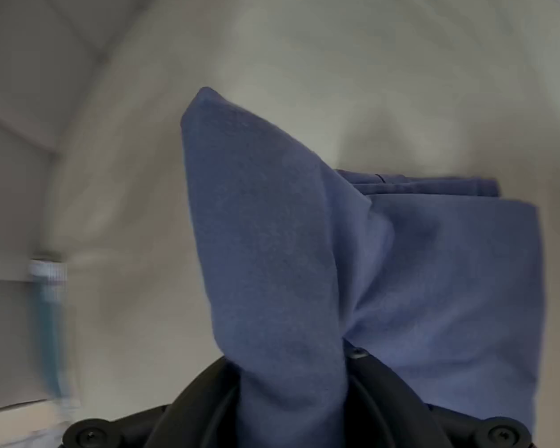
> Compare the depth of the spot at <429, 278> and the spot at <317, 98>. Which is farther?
The spot at <317, 98>.
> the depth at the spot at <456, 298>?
13.3 cm.
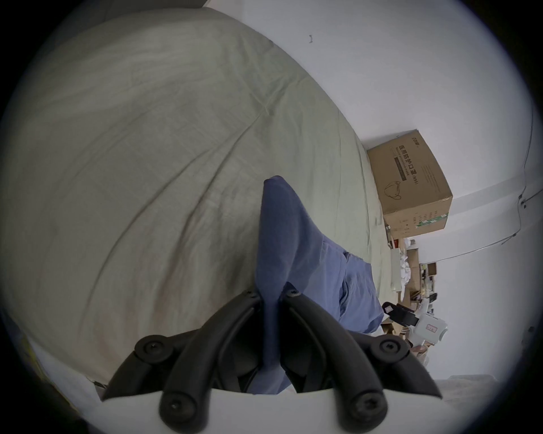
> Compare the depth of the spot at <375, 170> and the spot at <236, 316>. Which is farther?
The spot at <375, 170>.
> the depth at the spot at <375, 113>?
79.1 cm.
